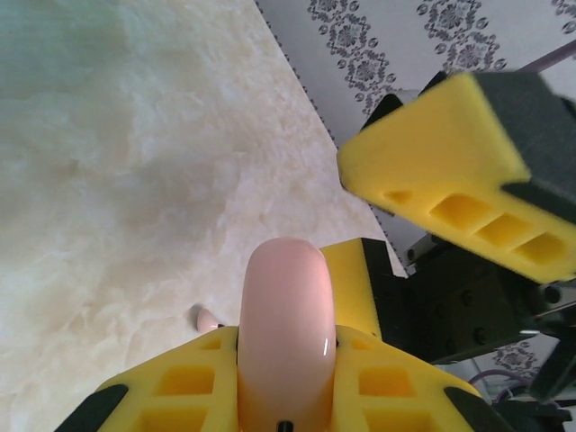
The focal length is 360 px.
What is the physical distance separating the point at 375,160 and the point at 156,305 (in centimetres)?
18.3

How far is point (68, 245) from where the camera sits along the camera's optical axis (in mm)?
195

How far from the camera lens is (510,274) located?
0.133 metres

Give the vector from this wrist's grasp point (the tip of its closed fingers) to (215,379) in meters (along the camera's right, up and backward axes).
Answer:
(-0.014, 0.003, 0.026)

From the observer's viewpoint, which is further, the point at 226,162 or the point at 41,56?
the point at 226,162

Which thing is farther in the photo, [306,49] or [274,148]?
[306,49]

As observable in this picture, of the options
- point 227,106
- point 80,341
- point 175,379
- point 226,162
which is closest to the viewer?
point 175,379

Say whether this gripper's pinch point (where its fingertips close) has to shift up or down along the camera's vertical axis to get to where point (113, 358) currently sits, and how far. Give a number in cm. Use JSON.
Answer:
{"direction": "down", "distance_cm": 4.3}

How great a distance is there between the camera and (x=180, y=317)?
9.21 inches

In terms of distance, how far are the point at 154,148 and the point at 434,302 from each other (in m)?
0.216

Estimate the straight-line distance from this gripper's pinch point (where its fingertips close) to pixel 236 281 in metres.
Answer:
0.194

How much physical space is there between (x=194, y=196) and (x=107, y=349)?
12.9 centimetres

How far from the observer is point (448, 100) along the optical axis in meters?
0.086

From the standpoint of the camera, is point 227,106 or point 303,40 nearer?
point 227,106

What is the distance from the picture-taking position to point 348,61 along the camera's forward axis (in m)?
0.557

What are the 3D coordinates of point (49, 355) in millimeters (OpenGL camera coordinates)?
(-113, -67, -171)

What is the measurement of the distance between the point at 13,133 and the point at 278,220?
22.4 centimetres

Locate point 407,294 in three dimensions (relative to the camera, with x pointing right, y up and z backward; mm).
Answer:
(62, -38, -175)

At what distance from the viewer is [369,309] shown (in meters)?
0.161

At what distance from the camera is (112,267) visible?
210 mm

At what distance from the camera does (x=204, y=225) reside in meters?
0.279

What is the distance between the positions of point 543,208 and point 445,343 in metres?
0.093

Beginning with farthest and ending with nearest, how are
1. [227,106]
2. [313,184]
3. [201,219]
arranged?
[313,184] > [227,106] > [201,219]

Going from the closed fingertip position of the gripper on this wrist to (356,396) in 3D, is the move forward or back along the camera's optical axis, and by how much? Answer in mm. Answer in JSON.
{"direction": "back", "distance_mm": 30}

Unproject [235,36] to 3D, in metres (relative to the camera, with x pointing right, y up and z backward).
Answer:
(-0.056, 0.217, -0.419)

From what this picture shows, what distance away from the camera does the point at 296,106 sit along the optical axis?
48.0 cm

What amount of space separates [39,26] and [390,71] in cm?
46.2
